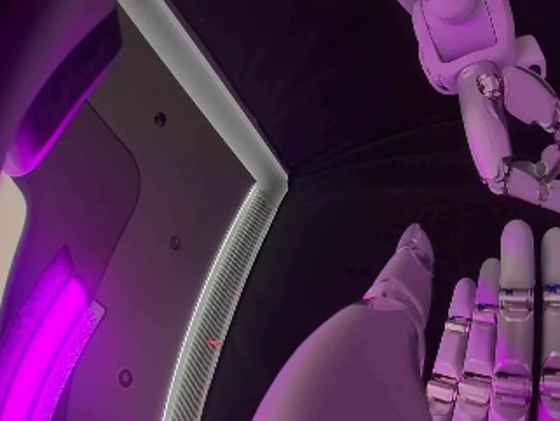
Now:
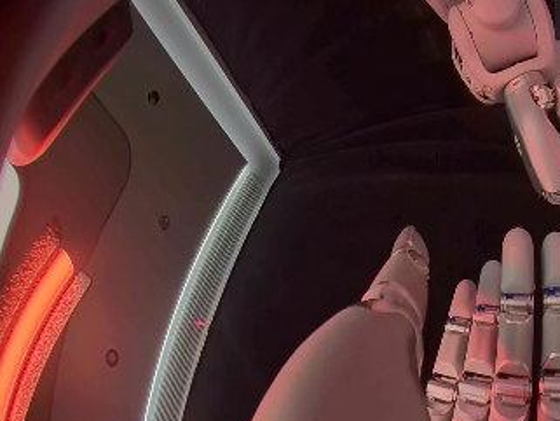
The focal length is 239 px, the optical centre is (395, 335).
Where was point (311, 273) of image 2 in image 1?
[323, 291]
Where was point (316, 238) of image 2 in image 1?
[327, 256]
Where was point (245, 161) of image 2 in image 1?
[253, 180]
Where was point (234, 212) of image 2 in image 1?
[244, 230]
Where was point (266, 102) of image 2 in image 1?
[272, 120]
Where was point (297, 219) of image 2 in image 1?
[307, 236]
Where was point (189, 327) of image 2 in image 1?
[201, 347]
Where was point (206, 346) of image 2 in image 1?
[219, 365]
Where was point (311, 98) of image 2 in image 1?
[317, 115]
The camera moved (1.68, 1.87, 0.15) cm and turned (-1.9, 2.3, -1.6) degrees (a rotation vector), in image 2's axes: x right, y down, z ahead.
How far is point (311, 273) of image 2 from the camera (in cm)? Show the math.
Same point in image 1: (323, 291)
Lens distortion: too large to triangulate
Depth by eye ≈ 91.7 cm
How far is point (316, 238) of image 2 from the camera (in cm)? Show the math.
Same point in image 1: (327, 256)
Lens distortion: too large to triangulate
Depth by eye ≈ 98.3 cm
